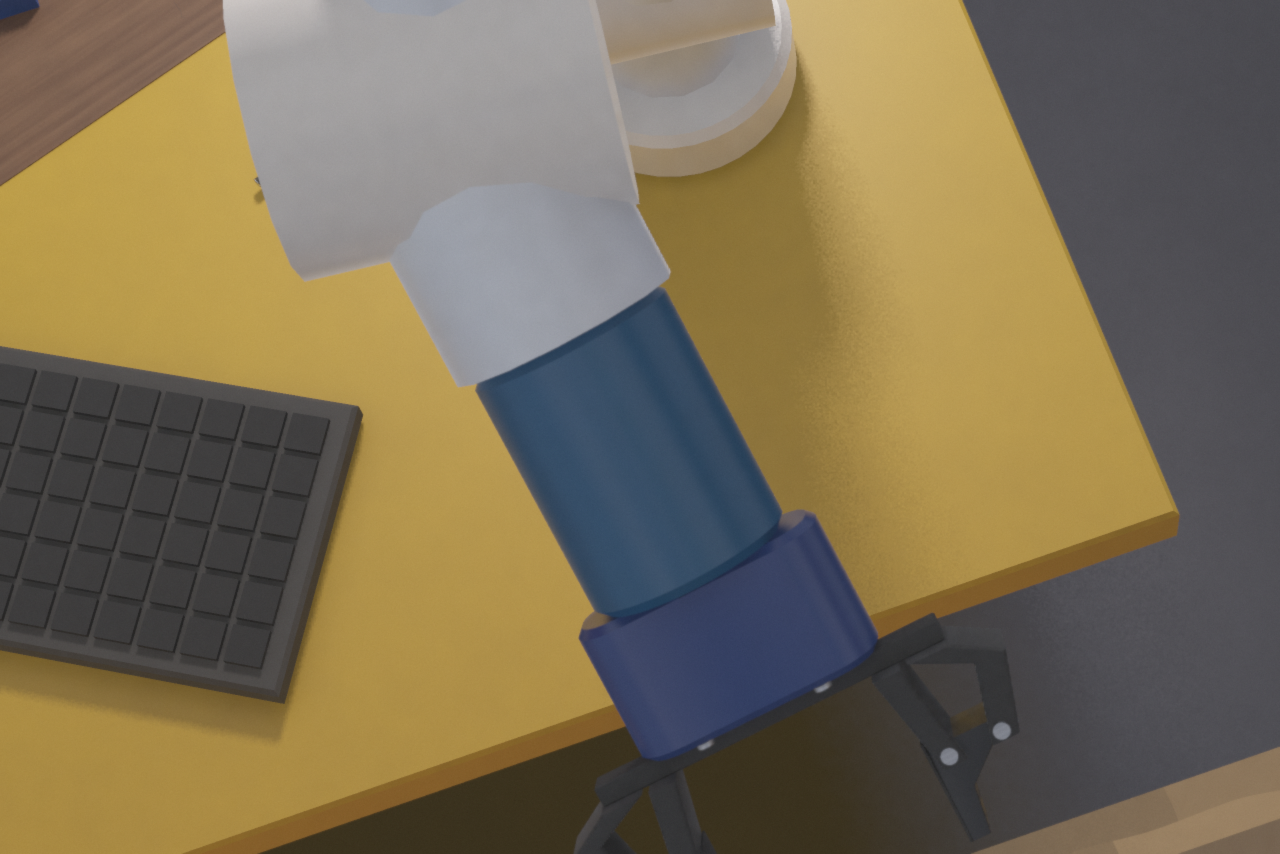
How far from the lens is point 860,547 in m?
1.215

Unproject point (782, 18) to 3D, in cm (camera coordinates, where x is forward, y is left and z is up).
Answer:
(127.1, -6.1, 17.5)

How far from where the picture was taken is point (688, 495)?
74.1 cm

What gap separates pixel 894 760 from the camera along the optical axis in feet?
6.396

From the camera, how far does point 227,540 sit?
4.041 ft

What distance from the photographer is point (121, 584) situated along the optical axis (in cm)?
123.0

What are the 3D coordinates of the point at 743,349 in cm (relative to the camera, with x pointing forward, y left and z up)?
(125.4, -4.4, 3.3)

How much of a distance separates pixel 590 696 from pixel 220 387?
210 millimetres

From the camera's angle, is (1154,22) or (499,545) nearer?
(499,545)

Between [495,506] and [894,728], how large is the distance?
77.0 centimetres

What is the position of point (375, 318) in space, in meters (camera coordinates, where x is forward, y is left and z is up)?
(1.281, 0.114, 0.047)

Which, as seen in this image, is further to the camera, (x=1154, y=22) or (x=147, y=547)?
(x=1154, y=22)

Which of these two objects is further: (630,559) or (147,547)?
(147,547)

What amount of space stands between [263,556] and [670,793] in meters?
0.488

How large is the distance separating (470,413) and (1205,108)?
0.985 m

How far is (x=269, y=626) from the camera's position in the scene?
1.219 metres

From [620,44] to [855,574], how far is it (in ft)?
0.773

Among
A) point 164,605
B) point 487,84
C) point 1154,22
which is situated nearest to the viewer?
point 487,84

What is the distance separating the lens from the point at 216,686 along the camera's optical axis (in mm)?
1216

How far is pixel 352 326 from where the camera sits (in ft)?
4.202

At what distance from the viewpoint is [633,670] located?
2.495ft

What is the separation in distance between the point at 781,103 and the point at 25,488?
0.362m

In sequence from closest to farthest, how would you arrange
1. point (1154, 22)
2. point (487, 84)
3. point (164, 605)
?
point (487, 84) < point (164, 605) < point (1154, 22)
